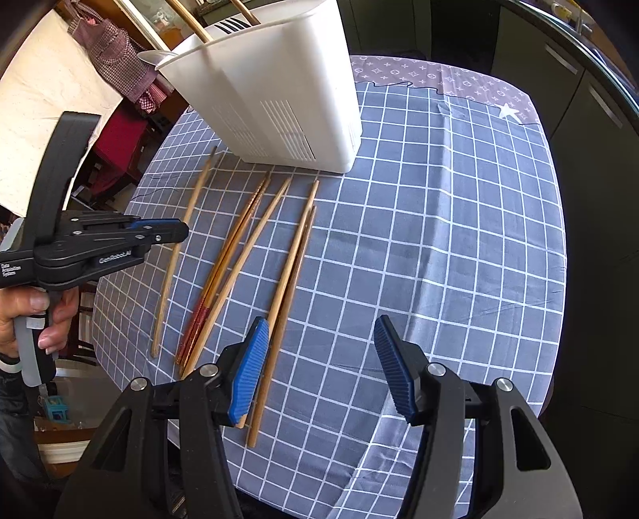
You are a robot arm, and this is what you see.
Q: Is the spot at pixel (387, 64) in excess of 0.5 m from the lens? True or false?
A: False
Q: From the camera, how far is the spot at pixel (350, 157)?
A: 0.203 m
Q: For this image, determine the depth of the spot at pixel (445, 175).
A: 0.196 m
